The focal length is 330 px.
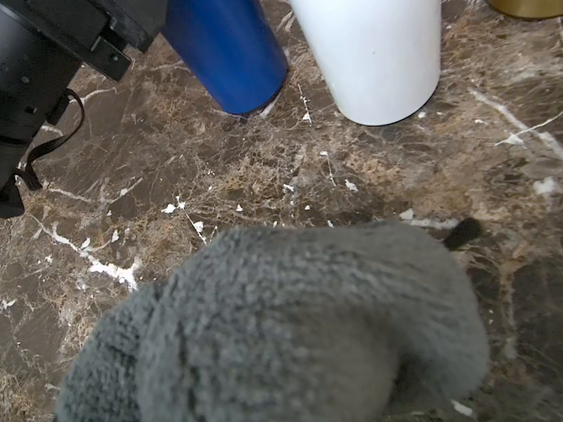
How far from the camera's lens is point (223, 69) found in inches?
8.36

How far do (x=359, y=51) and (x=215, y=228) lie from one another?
0.15 metres

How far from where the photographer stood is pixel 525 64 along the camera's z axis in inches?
7.41

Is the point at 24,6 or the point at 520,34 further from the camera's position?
the point at 520,34

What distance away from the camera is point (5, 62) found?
0.407ft

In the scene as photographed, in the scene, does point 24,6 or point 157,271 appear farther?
point 157,271

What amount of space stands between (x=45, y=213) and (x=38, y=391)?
164 millimetres

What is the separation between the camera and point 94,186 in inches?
12.20

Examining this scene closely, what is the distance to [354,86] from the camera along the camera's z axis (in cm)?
17.8

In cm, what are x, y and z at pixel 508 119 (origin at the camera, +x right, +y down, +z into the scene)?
(11.9, -4.6, 18.5)

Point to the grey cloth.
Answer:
(278, 346)

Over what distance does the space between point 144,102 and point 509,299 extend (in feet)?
1.05

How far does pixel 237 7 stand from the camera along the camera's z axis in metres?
0.19

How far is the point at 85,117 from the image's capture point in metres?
0.35

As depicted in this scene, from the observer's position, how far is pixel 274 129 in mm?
242

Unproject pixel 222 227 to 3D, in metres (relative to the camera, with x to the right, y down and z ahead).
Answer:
(-0.044, 0.011, 0.237)

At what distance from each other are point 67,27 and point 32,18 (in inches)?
0.48

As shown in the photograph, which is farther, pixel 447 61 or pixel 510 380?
pixel 447 61
